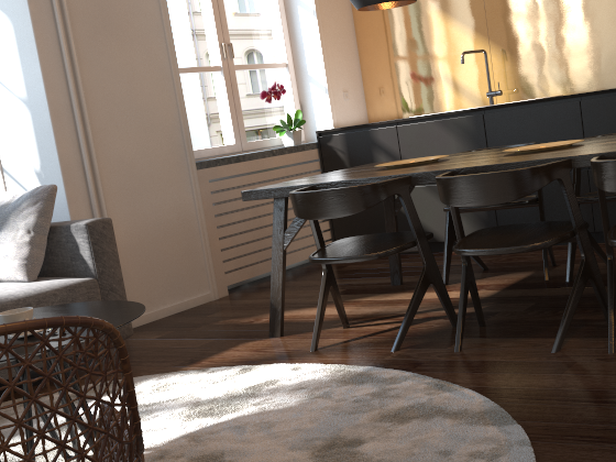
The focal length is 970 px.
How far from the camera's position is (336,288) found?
433 centimetres

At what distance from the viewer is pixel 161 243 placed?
5518mm

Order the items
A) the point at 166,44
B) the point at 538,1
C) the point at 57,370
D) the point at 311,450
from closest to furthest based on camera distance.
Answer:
1. the point at 311,450
2. the point at 57,370
3. the point at 166,44
4. the point at 538,1

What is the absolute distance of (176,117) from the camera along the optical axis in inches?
224

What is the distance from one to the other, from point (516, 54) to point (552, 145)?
2.37 meters

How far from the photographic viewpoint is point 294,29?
22.7ft

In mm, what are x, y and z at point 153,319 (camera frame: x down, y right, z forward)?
(488, -841, 5422)

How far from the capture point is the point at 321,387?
3.43 m

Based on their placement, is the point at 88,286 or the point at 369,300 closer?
the point at 88,286

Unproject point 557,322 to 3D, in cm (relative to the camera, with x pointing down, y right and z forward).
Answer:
(37, 100, 385)

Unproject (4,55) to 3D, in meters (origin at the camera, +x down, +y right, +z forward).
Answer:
(-0.88, -1.51, 5.10)

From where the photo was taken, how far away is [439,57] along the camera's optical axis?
682 cm

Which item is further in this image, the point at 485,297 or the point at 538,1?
the point at 538,1

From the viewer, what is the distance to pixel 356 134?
21.3ft

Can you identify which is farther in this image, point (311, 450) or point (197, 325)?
point (197, 325)

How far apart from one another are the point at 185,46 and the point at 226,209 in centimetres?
1753

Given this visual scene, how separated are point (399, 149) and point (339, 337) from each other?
235cm

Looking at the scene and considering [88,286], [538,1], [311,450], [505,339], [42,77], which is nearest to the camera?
[311,450]

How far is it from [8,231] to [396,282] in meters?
2.02

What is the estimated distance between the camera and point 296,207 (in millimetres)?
3942

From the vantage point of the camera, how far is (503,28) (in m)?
6.49

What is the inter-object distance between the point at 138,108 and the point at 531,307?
2483 mm

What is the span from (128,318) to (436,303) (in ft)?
7.31
